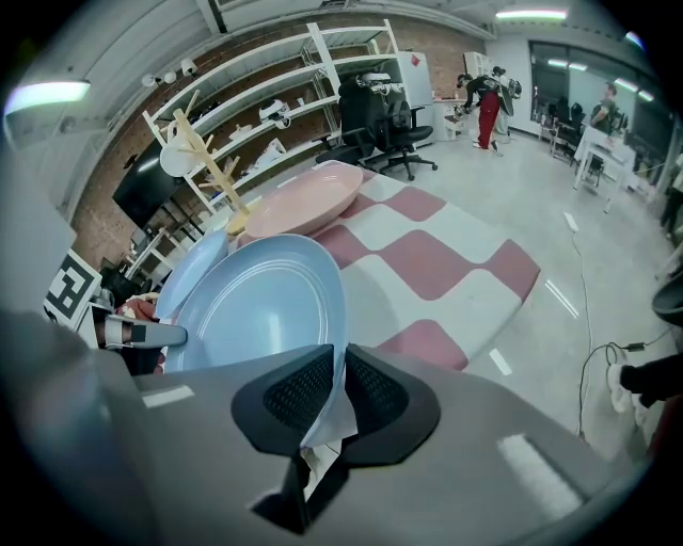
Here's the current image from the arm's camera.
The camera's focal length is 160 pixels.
the point at <443, 149> distance to camera (millimetres) = 1867
the point at <217, 144> distance to camera (millimetres) = 1496
the point at <234, 228> distance to camera (millimetres) = 371
the point at <469, 339> distance to camera (millimetres) = 99
the point at <424, 267> distance to camera (millimetres) = 151
the point at <352, 306> distance to camera (millimetres) = 155
the point at <416, 229> depth (millimetres) = 182
the point at <469, 339> ↔ the point at <424, 267> distance (millimetres) = 78
